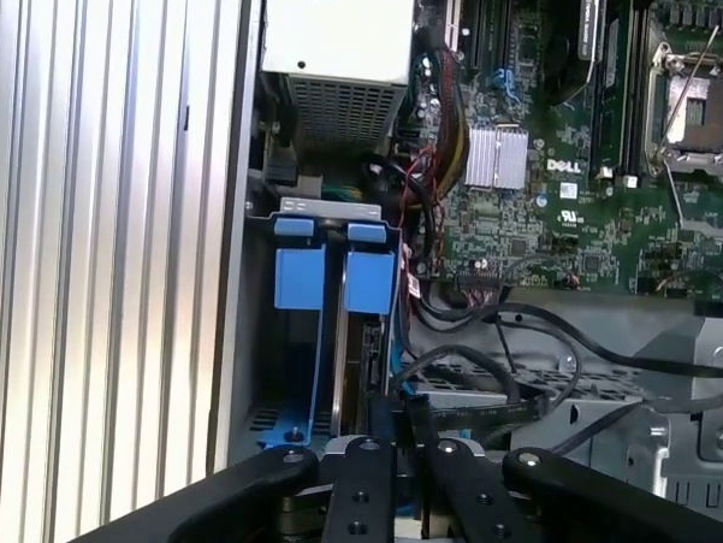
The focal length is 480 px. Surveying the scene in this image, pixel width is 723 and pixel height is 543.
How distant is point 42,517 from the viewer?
342 mm

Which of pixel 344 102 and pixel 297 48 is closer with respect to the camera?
pixel 297 48

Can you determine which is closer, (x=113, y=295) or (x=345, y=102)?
(x=345, y=102)

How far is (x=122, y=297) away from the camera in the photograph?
35.0cm

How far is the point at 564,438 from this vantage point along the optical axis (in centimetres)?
27.6

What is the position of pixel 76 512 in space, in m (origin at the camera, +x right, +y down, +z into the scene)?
(-0.209, 0.176, 0.344)

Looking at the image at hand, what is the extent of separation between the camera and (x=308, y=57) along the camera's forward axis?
0.649ft

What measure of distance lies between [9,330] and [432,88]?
13.91 inches

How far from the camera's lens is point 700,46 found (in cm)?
36.5

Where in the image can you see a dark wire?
(480,414)

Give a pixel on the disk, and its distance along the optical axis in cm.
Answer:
(372, 360), 21.5 cm

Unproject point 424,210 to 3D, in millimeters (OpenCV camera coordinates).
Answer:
(37, -36, 281)

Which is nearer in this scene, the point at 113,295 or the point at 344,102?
the point at 344,102

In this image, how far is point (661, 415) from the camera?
0.726ft

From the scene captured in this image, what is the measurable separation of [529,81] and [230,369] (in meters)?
0.301

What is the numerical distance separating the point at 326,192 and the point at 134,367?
20.5 centimetres

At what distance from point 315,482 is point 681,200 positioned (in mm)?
384

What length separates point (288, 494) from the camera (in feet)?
0.311

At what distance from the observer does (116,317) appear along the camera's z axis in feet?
1.147
